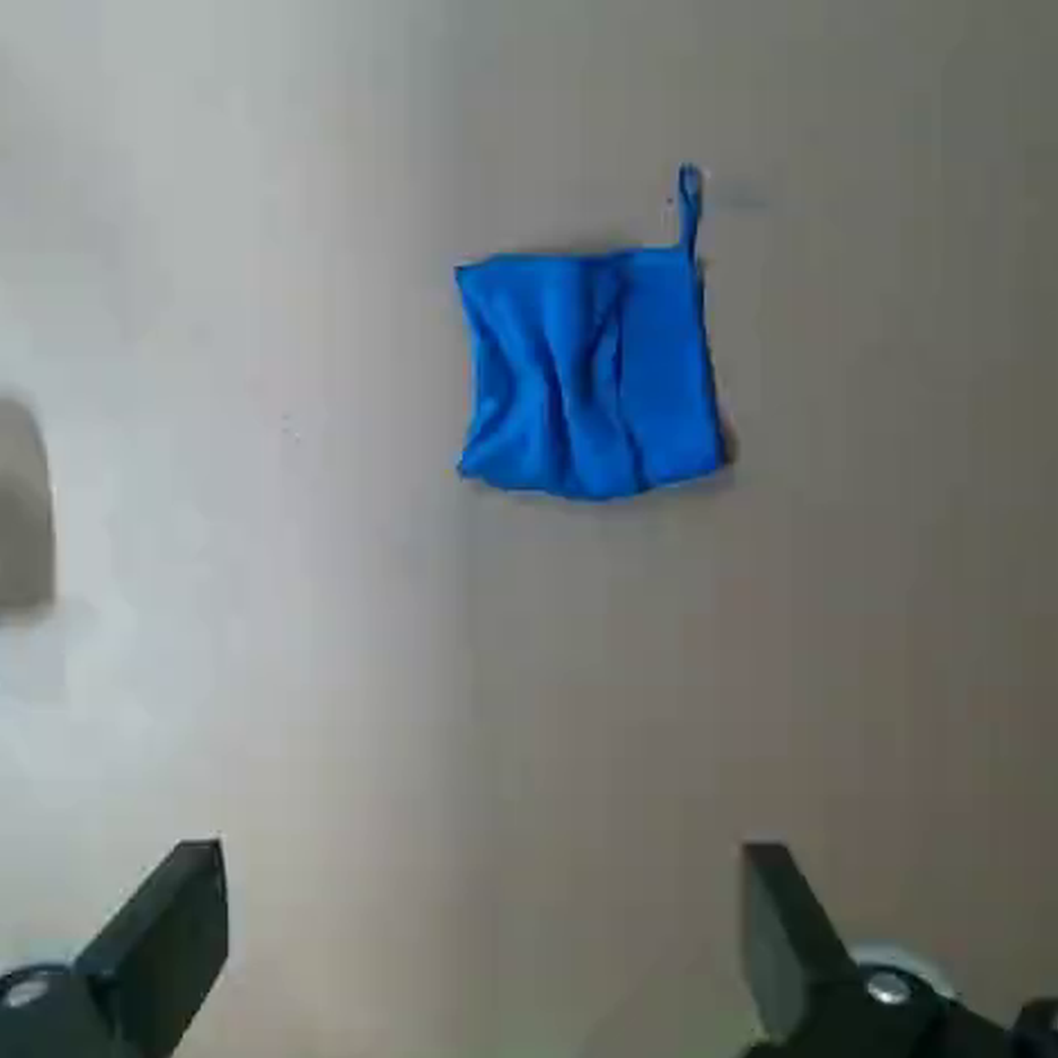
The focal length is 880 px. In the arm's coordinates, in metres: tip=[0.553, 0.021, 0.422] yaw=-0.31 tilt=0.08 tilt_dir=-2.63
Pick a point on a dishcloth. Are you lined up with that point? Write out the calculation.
Dishcloth: pixel (594, 373)
Spot straight below the gripper: (562, 516)
Offset right in the picture ≈ 0.020 m
Offset up in the picture ≈ 0.091 m
Picture right, in the arm's axes = (cos(yaw), sin(yaw)) = (cos(-0.31), sin(-0.31)) = (0.952, -0.305)
Picture up, in the arm's axes = (-sin(yaw), cos(yaw)) = (0.305, 0.952)
Move = offset right × picture right + offset up × picture up = 0.020 × (0.952, -0.305) + 0.091 × (0.305, 0.952) = (0.047, 0.081) m
Goal = tip + move = (0.553, 0.021) + (0.047, 0.081) = (0.600, 0.102) m
Length of the move = √(0.047² + 0.081²) = 0.094 m
Lined up (within 0.02 m)? 0.094 ≥ 0.02, so no
